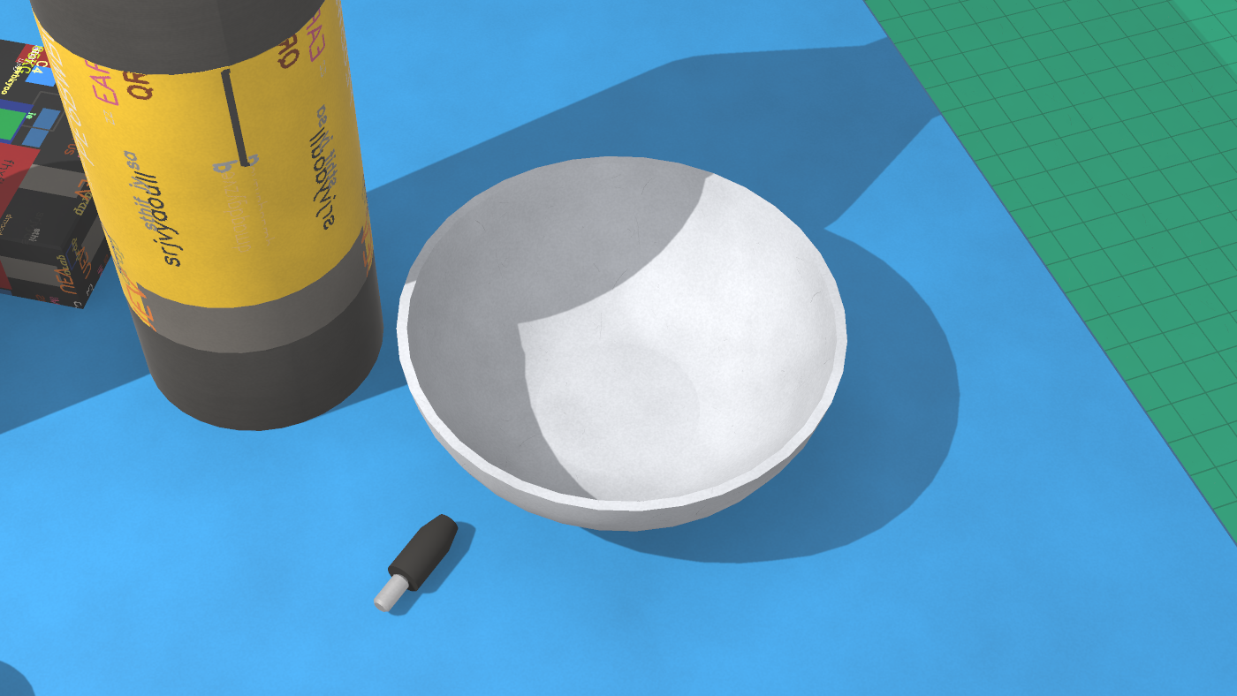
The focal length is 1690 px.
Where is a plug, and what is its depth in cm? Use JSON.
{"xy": [417, 560], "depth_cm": 48.5}
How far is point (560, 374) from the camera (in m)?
0.54
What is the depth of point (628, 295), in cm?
54.8
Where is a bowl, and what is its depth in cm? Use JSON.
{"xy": [621, 341], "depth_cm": 54.3}
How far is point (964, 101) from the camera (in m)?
1.87
